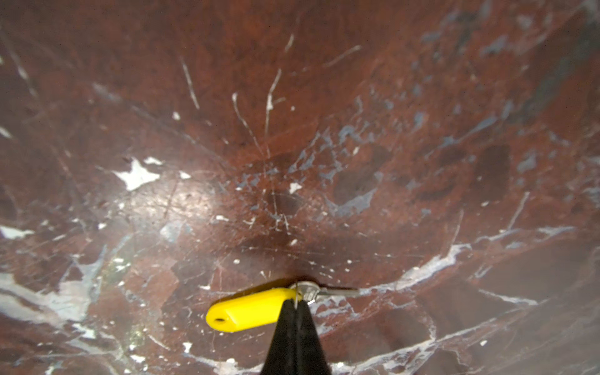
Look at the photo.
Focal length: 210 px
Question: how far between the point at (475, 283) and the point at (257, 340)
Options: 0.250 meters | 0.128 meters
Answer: 0.128 meters

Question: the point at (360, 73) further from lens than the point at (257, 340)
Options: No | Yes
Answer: No

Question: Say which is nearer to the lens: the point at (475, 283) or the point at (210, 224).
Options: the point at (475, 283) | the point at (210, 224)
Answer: the point at (210, 224)

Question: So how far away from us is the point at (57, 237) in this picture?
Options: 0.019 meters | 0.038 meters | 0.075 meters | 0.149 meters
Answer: 0.075 meters

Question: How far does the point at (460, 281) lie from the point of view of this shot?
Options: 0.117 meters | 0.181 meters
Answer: 0.117 meters

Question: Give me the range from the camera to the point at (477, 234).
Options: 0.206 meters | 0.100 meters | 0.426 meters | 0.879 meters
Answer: 0.100 meters

